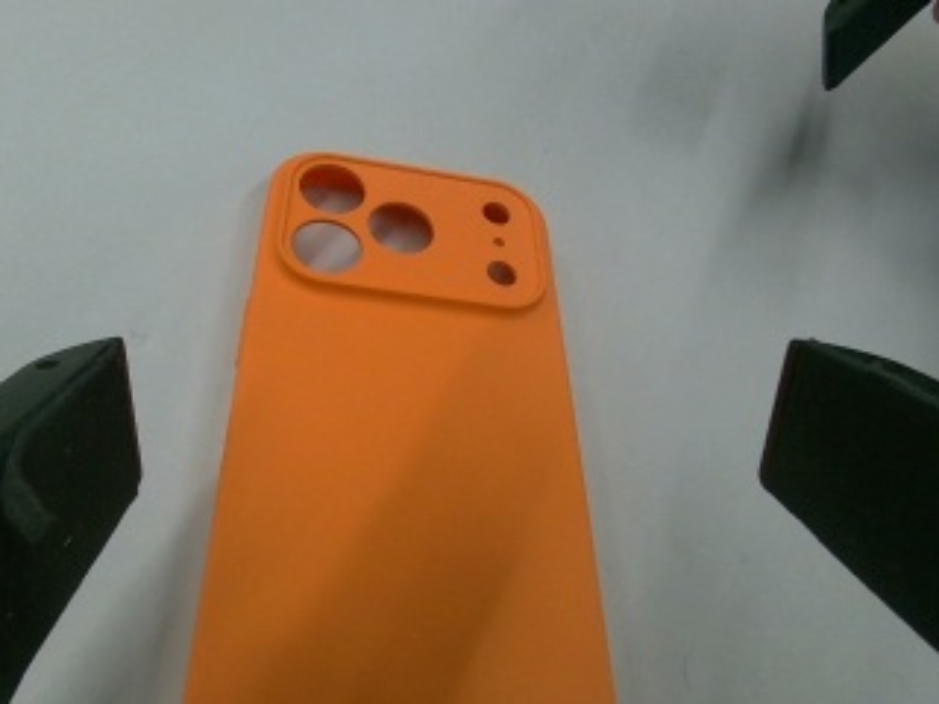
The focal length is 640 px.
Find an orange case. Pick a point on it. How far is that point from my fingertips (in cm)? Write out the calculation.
Where the fingertips would meet: pixel (439, 388), depth ≈ 11.2 cm
Orange case: pixel (400, 573), depth ≈ 11.4 cm
Ahead = object depth - fingertip depth = 11.4 - 11.2 = 0.2 cm
Right of the fingertips ≈ -0.7 cm
Down from the fingertips ≈ 3.3 cm
Distance = sqrt(ahead^2 + right^2 + down^2) = sqrt(0.2^2 + (-0.7)^2 + 3.3^2) = 3.4 cm
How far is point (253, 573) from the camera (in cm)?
11.0
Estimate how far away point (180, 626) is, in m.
0.114
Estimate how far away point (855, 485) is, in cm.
7.7
